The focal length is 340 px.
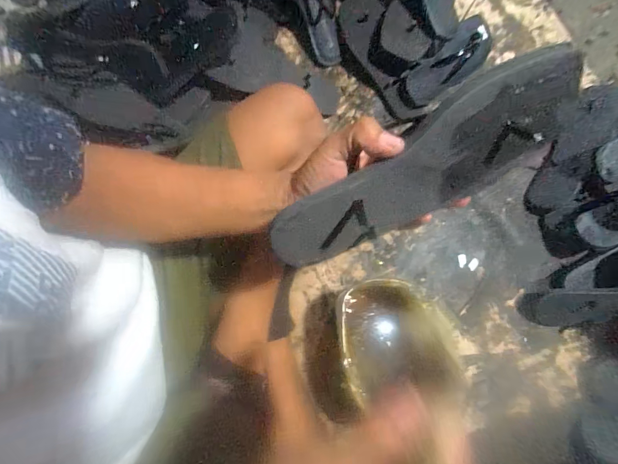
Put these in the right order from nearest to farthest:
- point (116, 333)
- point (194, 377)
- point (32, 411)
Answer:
1. point (32, 411)
2. point (116, 333)
3. point (194, 377)

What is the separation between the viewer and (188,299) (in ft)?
1.48

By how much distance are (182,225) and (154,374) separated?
0.17 meters

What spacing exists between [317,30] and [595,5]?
23.02 inches

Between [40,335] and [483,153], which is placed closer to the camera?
[40,335]

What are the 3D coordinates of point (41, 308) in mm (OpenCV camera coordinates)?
(-155, 45, 206)

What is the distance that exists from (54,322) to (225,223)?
15.0 cm

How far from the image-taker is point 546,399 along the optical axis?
53.3cm

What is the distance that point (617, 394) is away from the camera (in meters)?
0.51

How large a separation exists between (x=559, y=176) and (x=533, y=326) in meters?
0.26

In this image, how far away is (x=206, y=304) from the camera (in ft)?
1.51

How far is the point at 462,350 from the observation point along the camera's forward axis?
0.56 m

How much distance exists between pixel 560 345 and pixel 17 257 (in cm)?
70.0

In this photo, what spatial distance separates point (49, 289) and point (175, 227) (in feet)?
0.42

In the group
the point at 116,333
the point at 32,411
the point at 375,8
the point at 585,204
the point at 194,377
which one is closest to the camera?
the point at 32,411

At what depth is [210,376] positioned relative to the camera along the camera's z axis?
0.45 metres

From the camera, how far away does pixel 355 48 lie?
645 mm

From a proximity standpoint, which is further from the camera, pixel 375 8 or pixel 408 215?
pixel 375 8

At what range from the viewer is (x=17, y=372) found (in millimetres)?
188

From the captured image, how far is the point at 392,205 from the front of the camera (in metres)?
0.28

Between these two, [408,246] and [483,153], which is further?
[408,246]

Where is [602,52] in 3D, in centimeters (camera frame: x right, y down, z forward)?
(58.6, -35.7, 66.5)

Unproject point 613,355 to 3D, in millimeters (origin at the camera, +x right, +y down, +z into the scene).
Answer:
(493, 200, 523)
